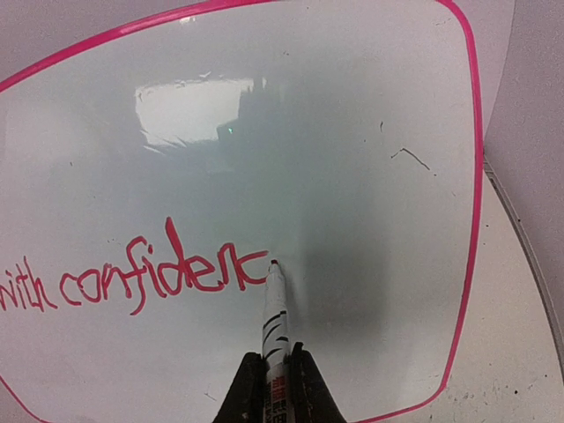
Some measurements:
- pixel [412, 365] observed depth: 20 cm
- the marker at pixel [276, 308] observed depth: 12 cm
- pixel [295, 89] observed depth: 14 cm
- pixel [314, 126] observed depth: 15 cm
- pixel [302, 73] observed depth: 14 cm
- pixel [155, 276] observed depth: 17 cm
